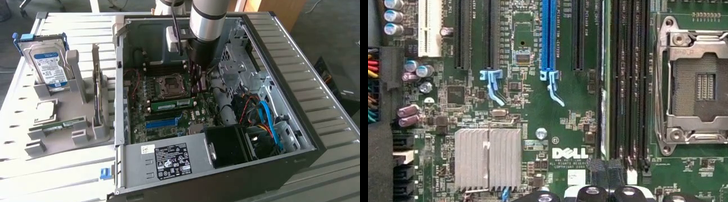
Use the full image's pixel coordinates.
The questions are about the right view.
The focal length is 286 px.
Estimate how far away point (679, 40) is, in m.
0.209
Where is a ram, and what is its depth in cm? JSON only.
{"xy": [605, 65], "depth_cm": 18.9}
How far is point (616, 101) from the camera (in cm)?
21.0
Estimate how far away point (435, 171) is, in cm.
20.6
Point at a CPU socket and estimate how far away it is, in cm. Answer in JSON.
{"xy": [705, 81], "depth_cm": 21.3}
